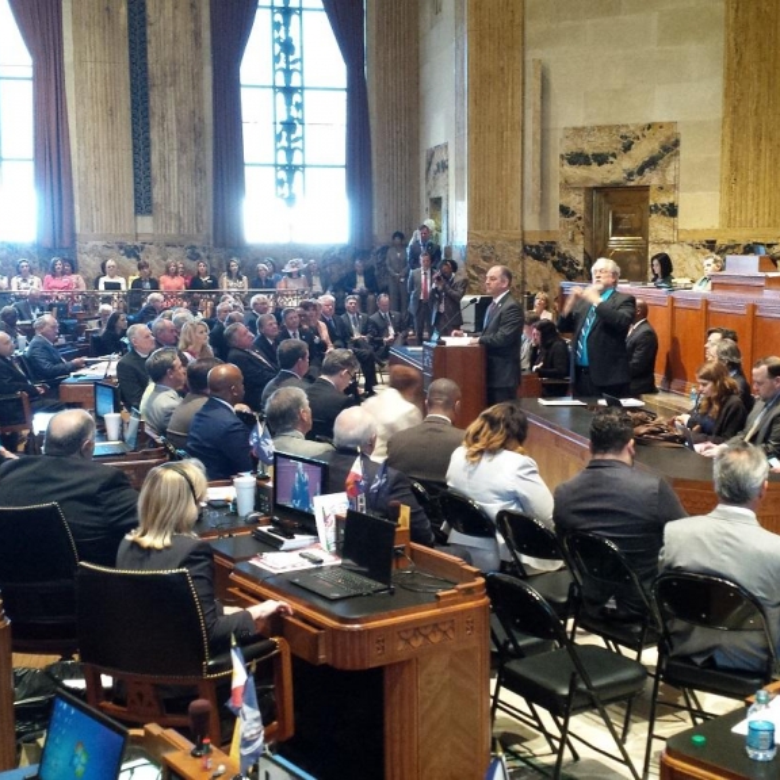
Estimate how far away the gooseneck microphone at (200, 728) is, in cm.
260.9
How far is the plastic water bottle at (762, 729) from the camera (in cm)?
269.5
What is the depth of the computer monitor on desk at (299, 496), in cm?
474.2
